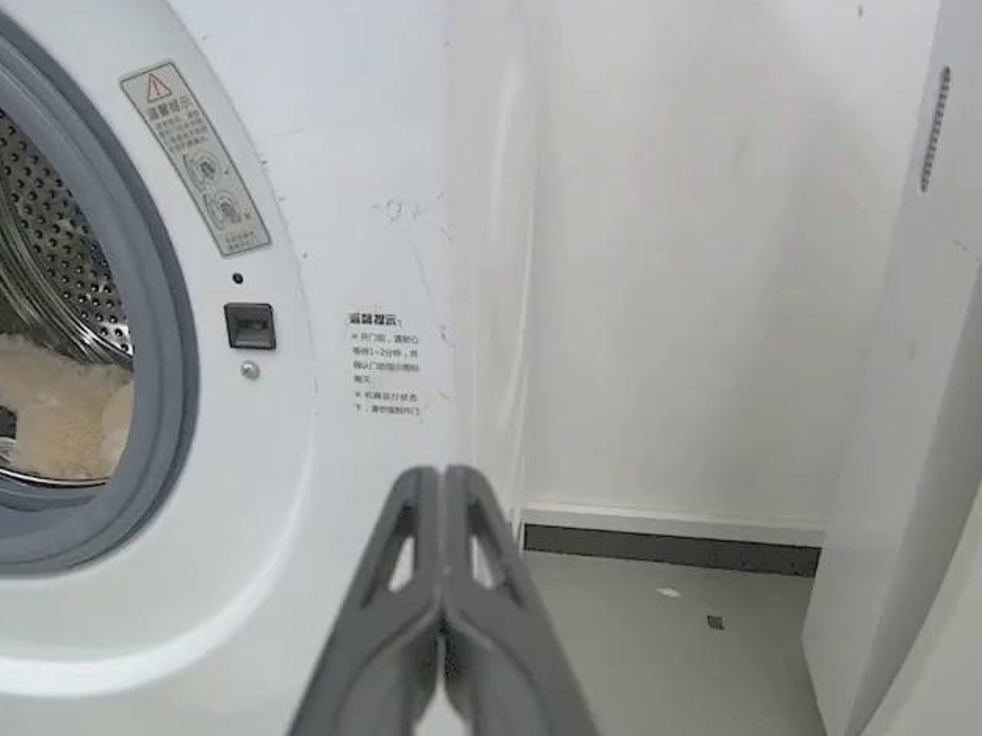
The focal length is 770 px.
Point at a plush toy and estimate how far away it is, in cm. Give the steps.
Position in the image: (64, 395)
Edge pixels: (28, 472), (65, 357)
Span in the image = √((65 − 28)² + (472 − 357)²) = 121 px
True span ≈ 9.4 cm
Distance = focal length × true span ÷ span in the image = 770 × 9.4 ÷ 121 = 59.8 cm
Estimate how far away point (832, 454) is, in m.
0.85
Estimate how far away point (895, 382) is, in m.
0.58
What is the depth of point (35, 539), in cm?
45.4
